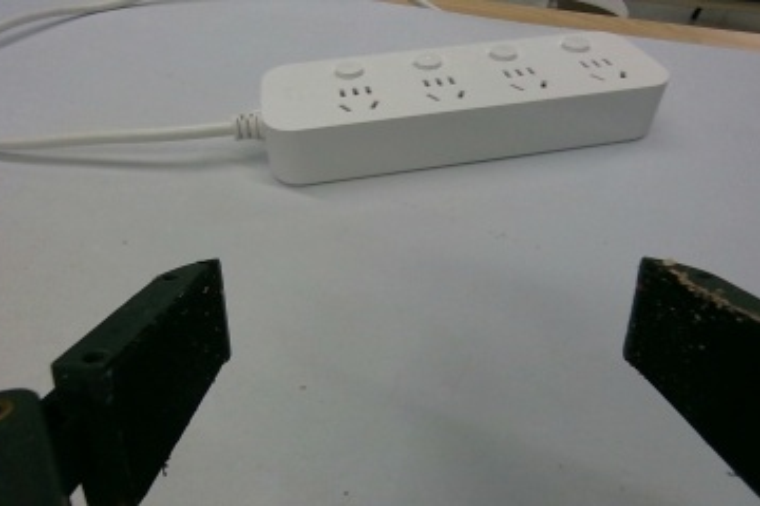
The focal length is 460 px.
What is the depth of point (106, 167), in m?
0.237
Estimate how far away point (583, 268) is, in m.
0.180
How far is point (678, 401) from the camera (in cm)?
8.5
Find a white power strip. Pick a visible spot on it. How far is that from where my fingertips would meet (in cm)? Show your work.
Where the fingertips would meet: pixel (417, 279), depth ≈ 11.2 cm
White power strip: pixel (463, 100), depth ≈ 21.3 cm
Ahead = object depth − fingertip depth = 21.3 − 11.2 = 10.1 cm
Right of the fingertips ≈ 2.9 cm
Down from the fingertips ≈ -7.7 cm
Straight-line distance = √(ahead² + right² + down²) = √(10.1² + 2.9² + (-7.7)²) = 13.0 cm
